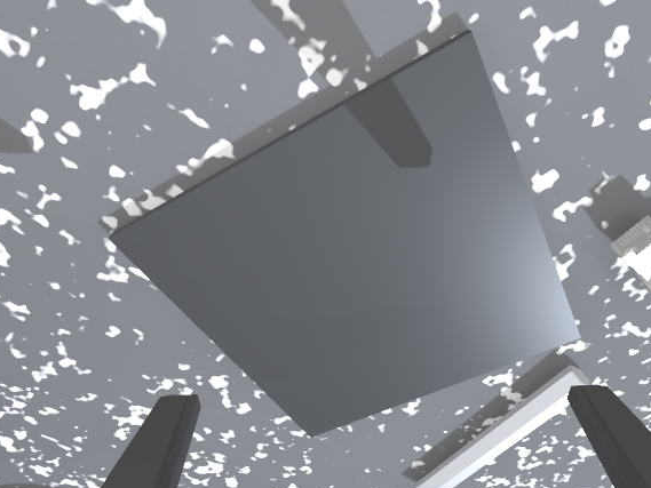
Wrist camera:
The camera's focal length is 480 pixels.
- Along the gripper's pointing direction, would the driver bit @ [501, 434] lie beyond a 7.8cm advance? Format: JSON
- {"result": false}
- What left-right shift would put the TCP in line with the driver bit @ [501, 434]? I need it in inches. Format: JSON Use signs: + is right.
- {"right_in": 1.9}
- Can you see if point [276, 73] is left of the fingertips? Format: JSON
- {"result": true}
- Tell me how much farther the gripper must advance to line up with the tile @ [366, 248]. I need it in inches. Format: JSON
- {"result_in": 1.5}
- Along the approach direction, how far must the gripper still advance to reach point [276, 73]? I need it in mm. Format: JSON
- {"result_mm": 40}
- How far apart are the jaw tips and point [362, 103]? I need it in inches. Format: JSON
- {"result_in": 2.5}
